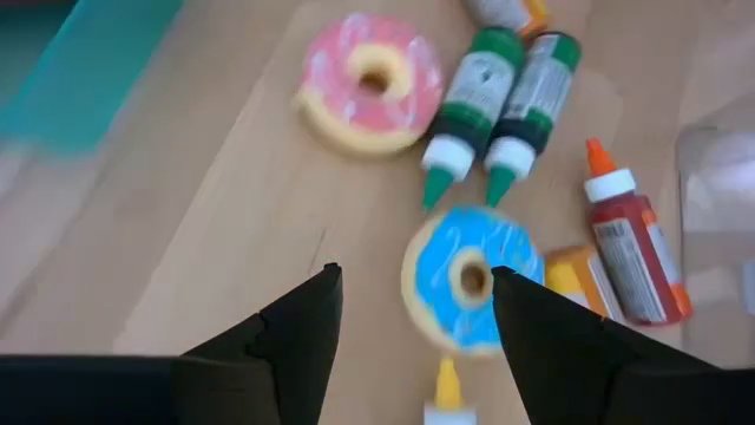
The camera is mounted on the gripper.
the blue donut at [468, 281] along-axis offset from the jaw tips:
3.3 in
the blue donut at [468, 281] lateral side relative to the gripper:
Right
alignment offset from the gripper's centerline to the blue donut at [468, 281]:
Right: 1.4 in / down: 1.8 in
